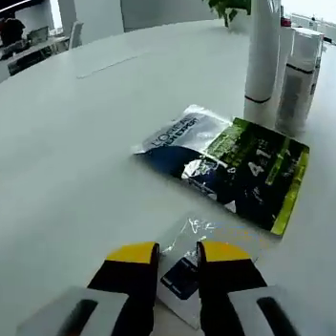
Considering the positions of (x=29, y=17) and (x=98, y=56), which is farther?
(x=29, y=17)

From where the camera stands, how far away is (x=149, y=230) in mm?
146

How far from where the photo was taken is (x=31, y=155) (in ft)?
0.730

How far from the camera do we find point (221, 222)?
0.144 meters

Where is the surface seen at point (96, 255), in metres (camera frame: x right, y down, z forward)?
(-0.052, 0.065, 0.133)

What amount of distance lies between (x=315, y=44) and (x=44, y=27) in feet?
12.637

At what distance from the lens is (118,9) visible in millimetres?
2193

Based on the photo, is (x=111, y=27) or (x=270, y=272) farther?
(x=111, y=27)

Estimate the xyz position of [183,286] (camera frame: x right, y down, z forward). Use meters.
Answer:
(0.010, 0.077, 0.114)

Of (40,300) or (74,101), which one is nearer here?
(40,300)

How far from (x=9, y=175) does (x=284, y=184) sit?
1.013 ft

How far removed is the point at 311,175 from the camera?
16.3 centimetres

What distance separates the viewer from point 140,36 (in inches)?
30.65

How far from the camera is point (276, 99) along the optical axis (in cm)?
20.1

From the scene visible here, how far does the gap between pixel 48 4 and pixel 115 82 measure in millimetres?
6320

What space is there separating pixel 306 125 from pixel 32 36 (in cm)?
387.4

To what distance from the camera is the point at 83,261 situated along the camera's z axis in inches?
5.08
